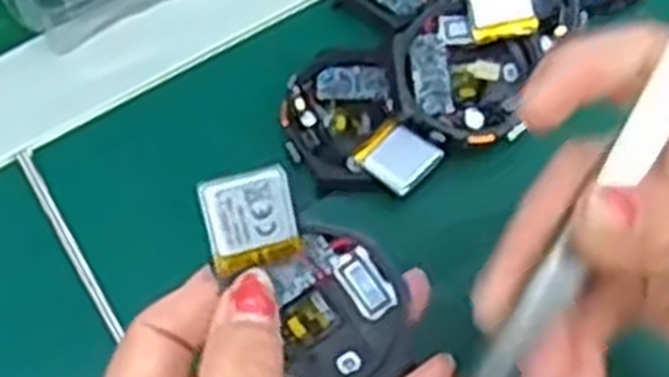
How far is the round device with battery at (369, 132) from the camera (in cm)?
35.0
